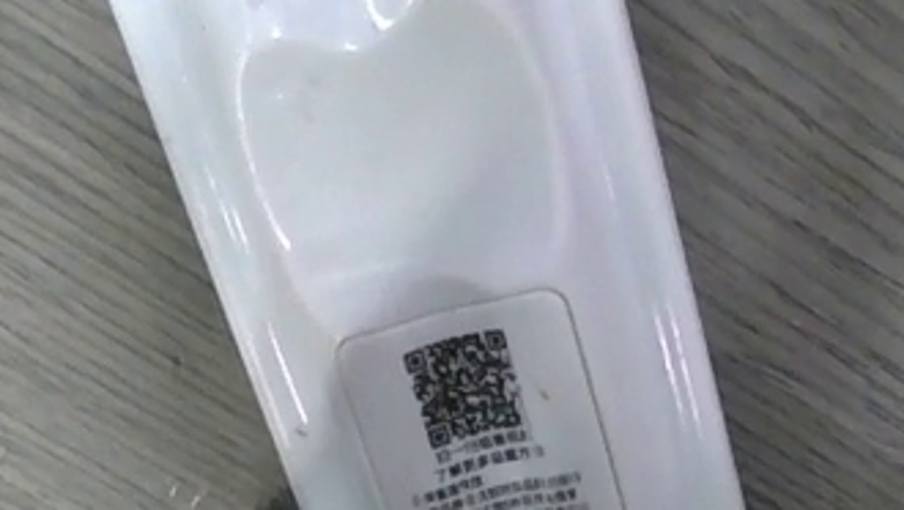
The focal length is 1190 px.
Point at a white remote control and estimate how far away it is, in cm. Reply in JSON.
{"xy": [436, 261], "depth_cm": 12.0}
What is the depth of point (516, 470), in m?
0.126
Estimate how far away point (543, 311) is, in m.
0.120
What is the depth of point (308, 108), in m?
0.115
